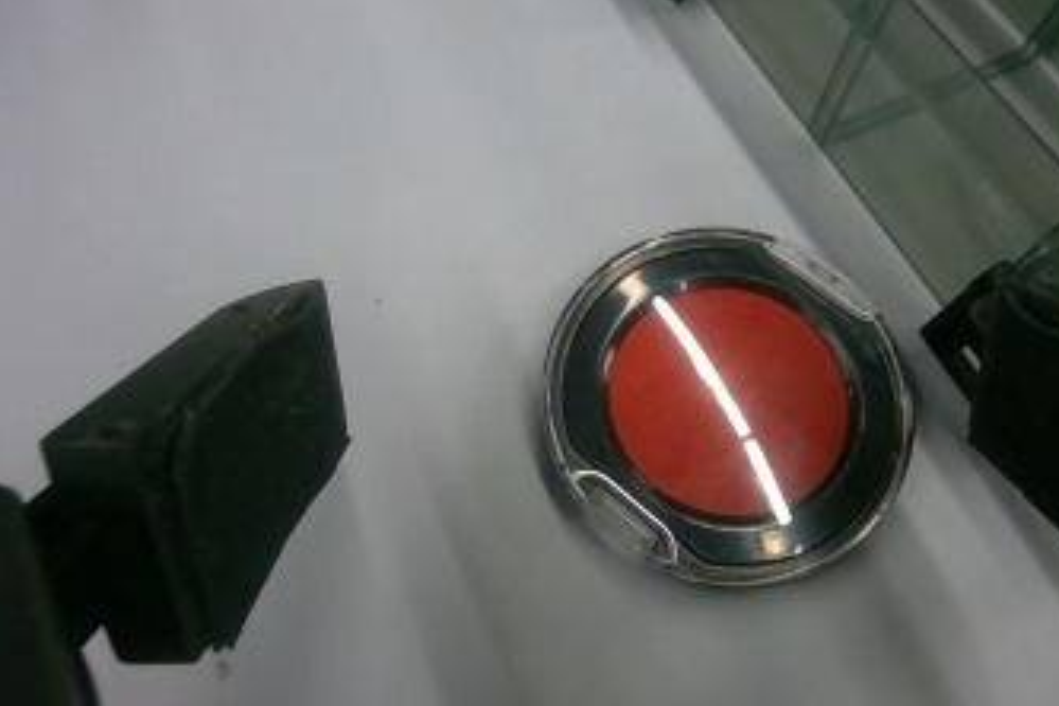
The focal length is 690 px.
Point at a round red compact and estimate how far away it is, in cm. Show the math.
Pixel: (733, 402)
Edge pixels: (545, 407), (911, 407)
Apparent span = 911 − 545 = 366 px
Physical span ≈ 6.1 cm
Distance = focal length × physical span ÷ apparent span = 690 × 6.1 ÷ 366 = 11.5 cm
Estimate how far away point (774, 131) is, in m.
0.147
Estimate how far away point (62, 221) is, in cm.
13.3
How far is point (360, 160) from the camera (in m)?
0.142
